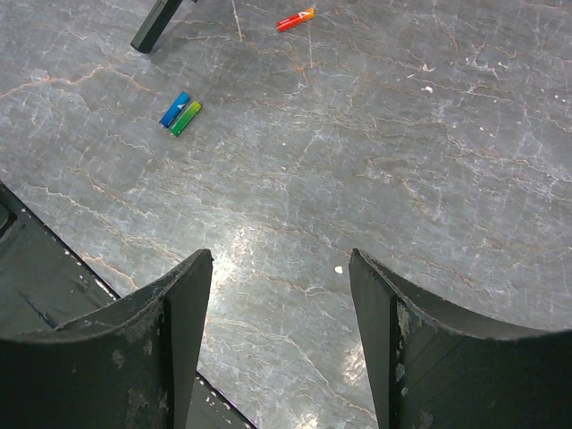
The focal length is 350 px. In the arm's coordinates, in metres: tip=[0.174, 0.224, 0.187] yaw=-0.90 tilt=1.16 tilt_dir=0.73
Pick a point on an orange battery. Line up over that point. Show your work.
Orange battery: at (308, 13)
Spot straight below the gripper: (307, 287)
Offset right in the image ≈ 0.012 m
Offset up in the image ≈ 0.292 m
Image right, in the arm's axes = (cos(yaw), sin(yaw)) = (cos(-0.90), sin(-0.90)) = (0.622, -0.783)
Image up, in the arm's axes = (-sin(yaw), cos(yaw)) = (0.783, 0.622)
Move = offset right × image right + offset up × image up = 0.012 × (0.622, -0.783) + 0.292 × (0.783, 0.622) = (0.236, 0.172) m
New position = tip + move = (0.174, 0.224) + (0.236, 0.172) = (0.410, 0.396) m
Distance to move = √(0.236² + 0.172²) = 0.292 m
Lined up already (within 0.02 m)? 0.292 ≥ 0.02, so no
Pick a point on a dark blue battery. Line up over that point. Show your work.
Dark blue battery: at (183, 98)
Spot straight below the gripper: (307, 287)
Offset right in the image ≈ -0.126 m
Offset up in the image ≈ 0.201 m
Image right, in the arm's axes = (cos(yaw), sin(yaw)) = (cos(-0.90), sin(-0.90)) = (0.622, -0.783)
Image up, in the arm's axes = (-sin(yaw), cos(yaw)) = (0.783, 0.622)
Move = offset right × image right + offset up × image up = -0.126 × (0.622, -0.783) + 0.201 × (0.783, 0.622) = (0.079, 0.224) m
New position = tip + move = (0.174, 0.224) + (0.079, 0.224) = (0.253, 0.448) m
Distance to move = √(0.079² + 0.224²) = 0.238 m
Lined up already (within 0.02 m)? 0.238 ≥ 0.02, so no
